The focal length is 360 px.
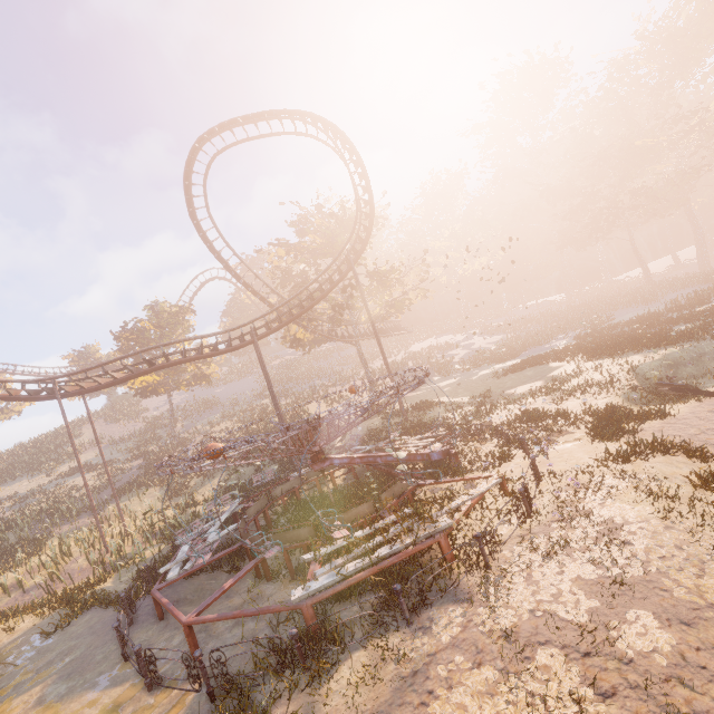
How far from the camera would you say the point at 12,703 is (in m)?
8.70

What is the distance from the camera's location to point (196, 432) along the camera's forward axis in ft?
142

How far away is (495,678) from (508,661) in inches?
14.2

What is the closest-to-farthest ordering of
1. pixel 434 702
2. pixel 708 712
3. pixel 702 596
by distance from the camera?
pixel 708 712, pixel 434 702, pixel 702 596

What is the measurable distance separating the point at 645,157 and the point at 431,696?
2507 inches

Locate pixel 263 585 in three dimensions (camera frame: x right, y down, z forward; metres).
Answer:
(-2.73, 6.69, 10.46)

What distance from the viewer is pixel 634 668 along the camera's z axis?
4.52 meters

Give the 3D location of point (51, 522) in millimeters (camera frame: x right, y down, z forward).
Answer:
(-22542, 12240, 26375)

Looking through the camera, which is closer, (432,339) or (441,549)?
(441,549)

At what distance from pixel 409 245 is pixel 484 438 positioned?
198 feet

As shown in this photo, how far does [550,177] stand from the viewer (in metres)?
62.7

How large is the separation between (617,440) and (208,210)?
28.8m

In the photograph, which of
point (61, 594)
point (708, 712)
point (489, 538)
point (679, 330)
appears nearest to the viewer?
point (708, 712)

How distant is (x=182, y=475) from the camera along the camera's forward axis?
28.9 metres

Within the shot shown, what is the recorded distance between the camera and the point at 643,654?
4660 mm

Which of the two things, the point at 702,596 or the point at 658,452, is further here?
the point at 658,452

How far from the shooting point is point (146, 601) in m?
11.8

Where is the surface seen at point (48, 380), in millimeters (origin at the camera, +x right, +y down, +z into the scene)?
(-17673, 1374, 20453)

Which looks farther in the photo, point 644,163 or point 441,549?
point 644,163

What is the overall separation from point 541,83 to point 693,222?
3245cm

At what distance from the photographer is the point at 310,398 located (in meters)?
42.6

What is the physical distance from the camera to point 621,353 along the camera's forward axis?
20141mm

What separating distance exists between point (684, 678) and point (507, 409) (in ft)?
49.7
